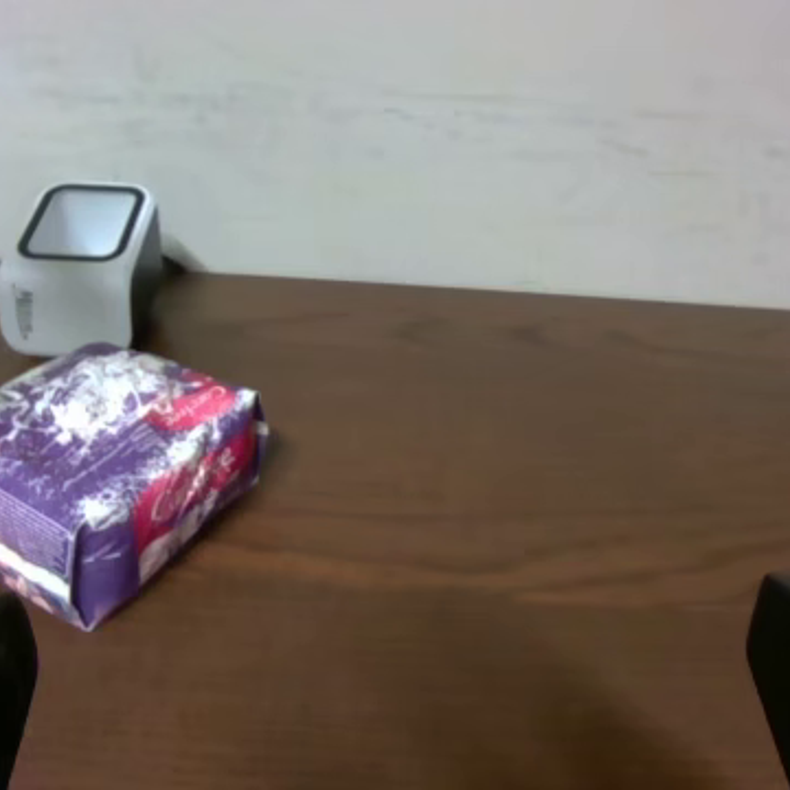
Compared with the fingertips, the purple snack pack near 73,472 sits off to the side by 12 centimeters to the left.
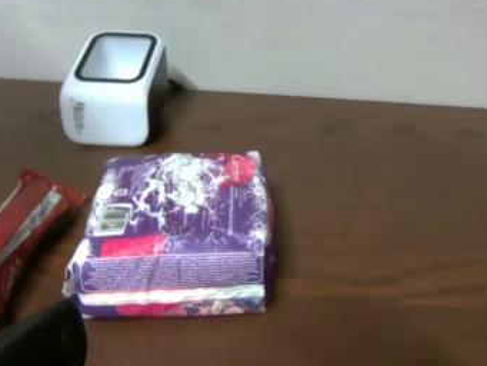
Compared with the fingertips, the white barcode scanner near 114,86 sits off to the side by 19 centimeters to the left.
